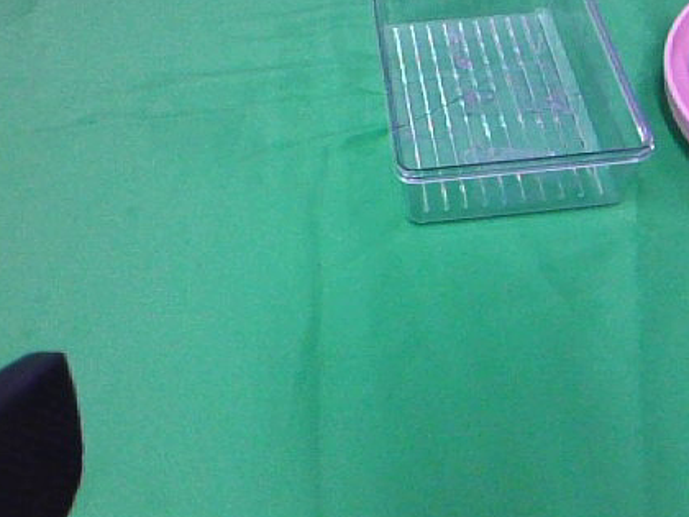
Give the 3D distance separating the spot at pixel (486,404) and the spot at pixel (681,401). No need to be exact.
90 mm
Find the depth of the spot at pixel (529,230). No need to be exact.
436 mm
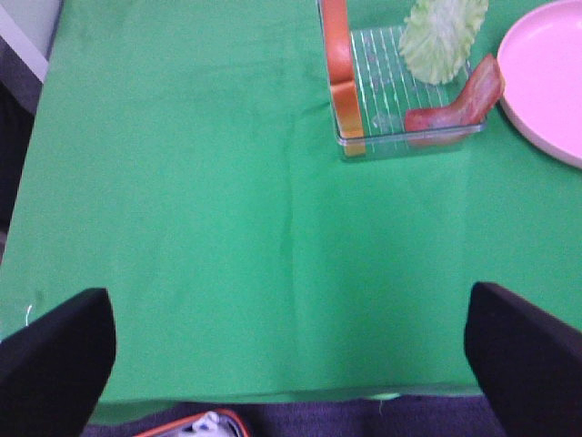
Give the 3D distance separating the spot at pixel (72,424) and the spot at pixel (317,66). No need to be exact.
450 mm
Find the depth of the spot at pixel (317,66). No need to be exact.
497 mm
